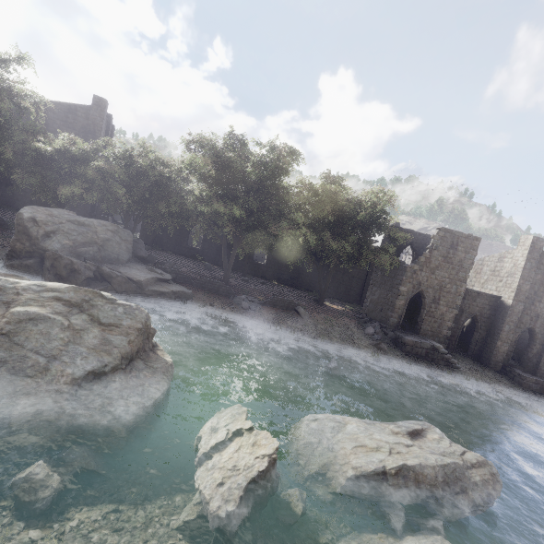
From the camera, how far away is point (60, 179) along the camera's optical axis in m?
21.2

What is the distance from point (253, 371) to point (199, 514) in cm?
864

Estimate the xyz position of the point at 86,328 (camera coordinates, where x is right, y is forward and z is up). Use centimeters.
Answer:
(-552, 878, -171)

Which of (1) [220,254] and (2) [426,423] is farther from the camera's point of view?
(1) [220,254]

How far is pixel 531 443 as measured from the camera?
16170 mm

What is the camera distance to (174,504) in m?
6.76

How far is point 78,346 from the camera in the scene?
27.6ft

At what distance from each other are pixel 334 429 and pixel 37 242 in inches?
651

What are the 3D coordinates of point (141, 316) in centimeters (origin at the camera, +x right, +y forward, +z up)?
(-437, 990, -152)

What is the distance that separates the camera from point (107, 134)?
37.1 metres

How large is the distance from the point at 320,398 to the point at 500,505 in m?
7.32

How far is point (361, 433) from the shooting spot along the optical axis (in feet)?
31.3

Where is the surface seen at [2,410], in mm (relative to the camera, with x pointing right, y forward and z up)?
(-6420, 6991, -3323)

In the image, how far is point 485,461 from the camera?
9.80 meters

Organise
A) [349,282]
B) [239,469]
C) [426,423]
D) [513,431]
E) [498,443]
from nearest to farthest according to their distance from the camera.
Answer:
1. [239,469]
2. [426,423]
3. [498,443]
4. [513,431]
5. [349,282]

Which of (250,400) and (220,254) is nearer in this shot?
(250,400)

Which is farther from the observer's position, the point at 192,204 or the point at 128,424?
the point at 192,204

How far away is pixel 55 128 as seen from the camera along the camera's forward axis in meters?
31.4

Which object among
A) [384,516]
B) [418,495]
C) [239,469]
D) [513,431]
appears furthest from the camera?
[513,431]

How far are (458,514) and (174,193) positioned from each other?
23552 mm

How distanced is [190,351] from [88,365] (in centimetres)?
678

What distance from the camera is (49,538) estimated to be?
5.40m

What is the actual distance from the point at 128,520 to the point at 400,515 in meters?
6.63
